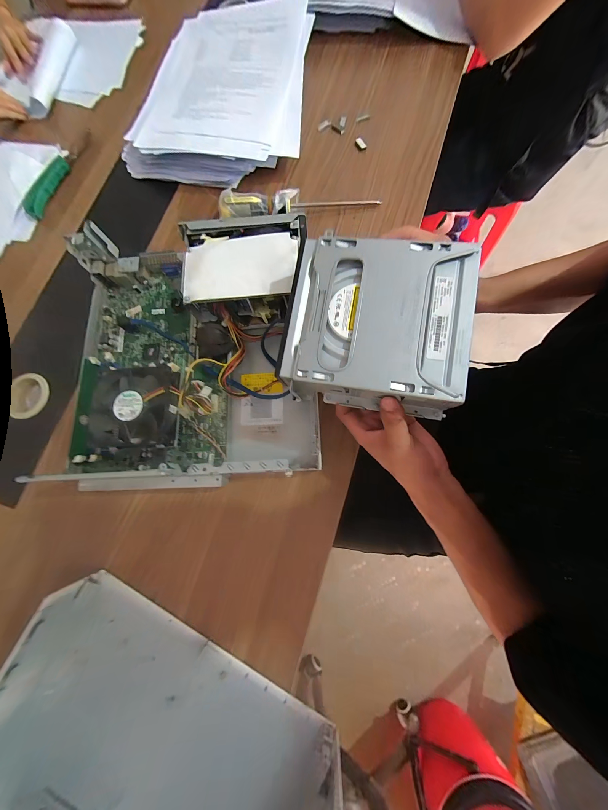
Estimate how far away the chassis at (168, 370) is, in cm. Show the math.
Edge pixels: (22, 476), (292, 474)
Physical span: about 35.3 cm
Span in the image = sqrt((292 - 22)^2 + (476 - 474)^2) = 270 px
Focal length: about 260 px
Distance = focal length * physical span / span in the image = 260 * 35.3 / 270 = 34.0 cm
